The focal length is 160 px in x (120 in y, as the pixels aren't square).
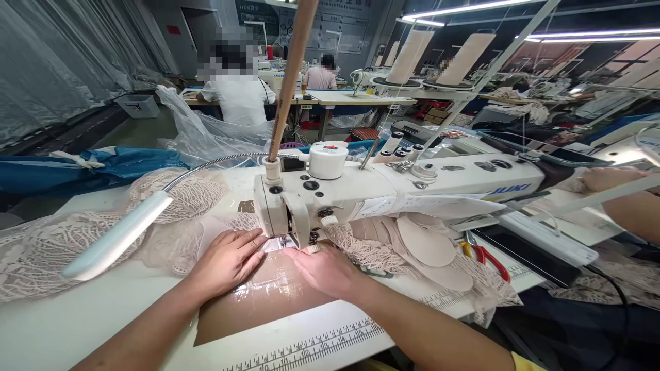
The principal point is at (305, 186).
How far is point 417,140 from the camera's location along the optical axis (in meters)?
0.667

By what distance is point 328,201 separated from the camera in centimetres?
16.1

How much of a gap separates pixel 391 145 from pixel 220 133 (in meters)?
0.530

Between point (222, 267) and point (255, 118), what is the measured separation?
41.56 inches

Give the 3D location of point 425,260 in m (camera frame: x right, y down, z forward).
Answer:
(0.222, 0.182, 0.297)

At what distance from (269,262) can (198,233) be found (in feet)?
0.474

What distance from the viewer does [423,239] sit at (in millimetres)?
305

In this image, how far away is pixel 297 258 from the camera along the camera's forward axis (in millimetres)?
262

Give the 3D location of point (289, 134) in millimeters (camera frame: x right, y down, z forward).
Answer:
(-200, -811, 1922)

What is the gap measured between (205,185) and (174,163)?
163mm

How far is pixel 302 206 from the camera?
0.115 meters

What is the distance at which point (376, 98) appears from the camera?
1.494m

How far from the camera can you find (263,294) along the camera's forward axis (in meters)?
0.253

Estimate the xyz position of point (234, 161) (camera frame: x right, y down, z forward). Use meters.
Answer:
(-0.213, -0.097, 0.477)

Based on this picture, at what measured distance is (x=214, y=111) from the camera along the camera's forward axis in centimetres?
139.6

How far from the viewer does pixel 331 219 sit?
147 mm
